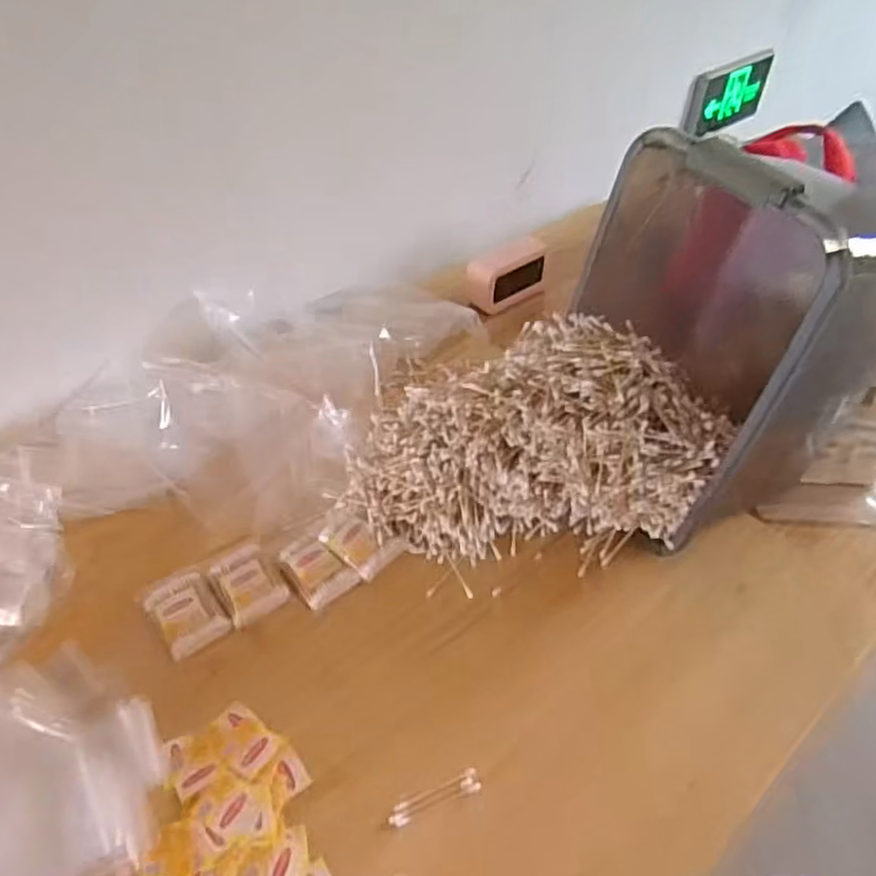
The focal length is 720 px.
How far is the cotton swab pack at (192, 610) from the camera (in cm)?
68.3
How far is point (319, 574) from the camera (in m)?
0.708
